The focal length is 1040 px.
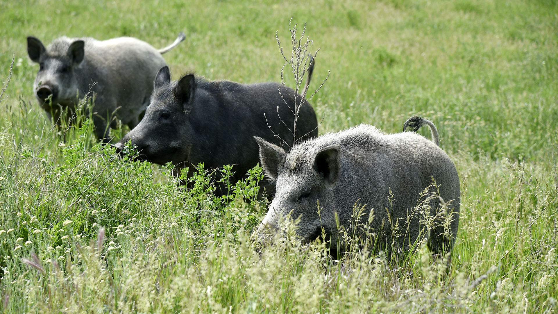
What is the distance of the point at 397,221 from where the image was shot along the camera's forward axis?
21.5 ft

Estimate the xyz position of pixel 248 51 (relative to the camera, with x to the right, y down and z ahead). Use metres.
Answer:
(-0.70, -2.43, 24.08)

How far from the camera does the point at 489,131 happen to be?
16125mm

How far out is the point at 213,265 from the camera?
5910mm

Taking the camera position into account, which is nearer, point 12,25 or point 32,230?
point 32,230

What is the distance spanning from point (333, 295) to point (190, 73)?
4623mm

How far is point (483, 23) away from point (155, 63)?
18.2 m

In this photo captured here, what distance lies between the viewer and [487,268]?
7.24m

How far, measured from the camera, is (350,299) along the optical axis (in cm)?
446

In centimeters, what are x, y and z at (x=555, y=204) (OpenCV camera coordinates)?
(270, 46, 1021)

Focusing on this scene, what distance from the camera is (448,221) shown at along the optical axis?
23.4 feet

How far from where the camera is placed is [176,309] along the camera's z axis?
539 cm

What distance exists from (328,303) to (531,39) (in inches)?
1007

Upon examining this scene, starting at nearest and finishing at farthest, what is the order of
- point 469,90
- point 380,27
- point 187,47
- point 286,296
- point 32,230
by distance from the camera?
point 286,296 < point 32,230 < point 469,90 < point 187,47 < point 380,27

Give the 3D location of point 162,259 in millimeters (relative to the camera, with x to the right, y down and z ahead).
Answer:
(-677, 596, 6074)

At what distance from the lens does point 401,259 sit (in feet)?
25.2

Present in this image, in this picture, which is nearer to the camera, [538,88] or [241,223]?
[241,223]

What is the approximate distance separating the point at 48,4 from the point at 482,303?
84.5 ft

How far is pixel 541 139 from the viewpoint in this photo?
16156 millimetres

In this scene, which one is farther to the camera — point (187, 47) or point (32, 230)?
point (187, 47)

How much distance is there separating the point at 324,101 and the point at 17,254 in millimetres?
12458

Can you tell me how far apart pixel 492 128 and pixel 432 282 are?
1041 centimetres

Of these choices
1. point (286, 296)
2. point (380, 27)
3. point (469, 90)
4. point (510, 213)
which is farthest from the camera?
point (380, 27)
